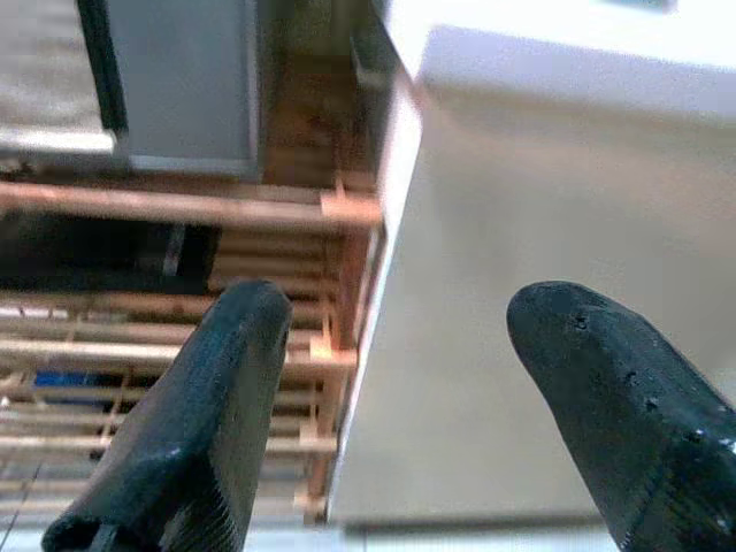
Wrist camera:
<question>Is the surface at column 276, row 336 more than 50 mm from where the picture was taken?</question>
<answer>Yes</answer>
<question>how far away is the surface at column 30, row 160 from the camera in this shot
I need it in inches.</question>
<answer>Around 12.9 in</answer>
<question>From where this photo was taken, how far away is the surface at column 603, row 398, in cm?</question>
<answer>Around 6.9 cm</answer>
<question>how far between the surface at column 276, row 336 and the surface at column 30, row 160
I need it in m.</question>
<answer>Around 0.334 m</answer>
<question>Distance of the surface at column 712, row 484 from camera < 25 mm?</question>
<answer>No</answer>
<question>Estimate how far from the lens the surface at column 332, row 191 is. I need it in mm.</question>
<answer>Around 399 mm</answer>
